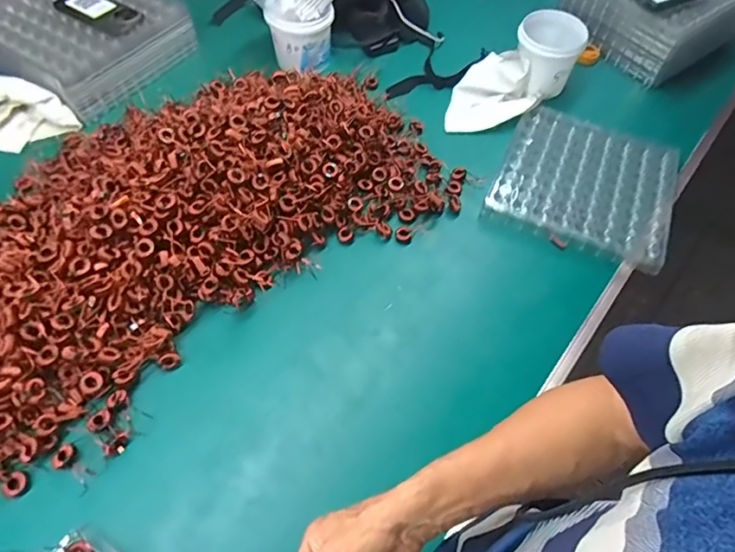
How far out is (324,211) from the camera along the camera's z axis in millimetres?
757

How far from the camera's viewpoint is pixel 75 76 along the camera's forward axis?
33.69 inches

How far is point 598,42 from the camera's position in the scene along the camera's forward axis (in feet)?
3.239

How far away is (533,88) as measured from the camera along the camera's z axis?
91.9 centimetres

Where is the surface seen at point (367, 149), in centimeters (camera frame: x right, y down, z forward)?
(0.2, -20.9, 81.6)

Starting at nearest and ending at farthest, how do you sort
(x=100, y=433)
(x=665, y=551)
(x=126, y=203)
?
(x=665, y=551) < (x=100, y=433) < (x=126, y=203)

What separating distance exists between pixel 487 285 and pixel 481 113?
35.8 cm

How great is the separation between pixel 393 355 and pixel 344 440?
0.130 metres

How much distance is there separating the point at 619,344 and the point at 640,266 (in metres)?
0.487

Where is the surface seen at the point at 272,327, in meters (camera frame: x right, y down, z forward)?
(-0.129, 0.071, 0.704)

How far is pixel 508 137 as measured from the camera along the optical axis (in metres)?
0.886

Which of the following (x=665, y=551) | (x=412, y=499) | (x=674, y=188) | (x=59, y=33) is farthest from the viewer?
(x=59, y=33)

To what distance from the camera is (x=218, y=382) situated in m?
0.669

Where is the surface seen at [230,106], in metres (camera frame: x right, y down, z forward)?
(-0.213, -0.265, 0.784)

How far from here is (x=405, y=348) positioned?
70.4 cm

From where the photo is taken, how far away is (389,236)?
784 mm

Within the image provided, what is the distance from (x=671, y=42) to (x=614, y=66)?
123 mm

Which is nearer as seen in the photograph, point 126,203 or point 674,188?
point 126,203

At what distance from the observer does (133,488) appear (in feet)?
1.977

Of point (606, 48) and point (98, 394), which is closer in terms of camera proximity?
point (98, 394)

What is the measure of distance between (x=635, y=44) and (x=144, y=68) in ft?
3.127

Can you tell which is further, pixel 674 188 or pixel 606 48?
pixel 606 48

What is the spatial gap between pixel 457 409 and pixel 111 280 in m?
0.486
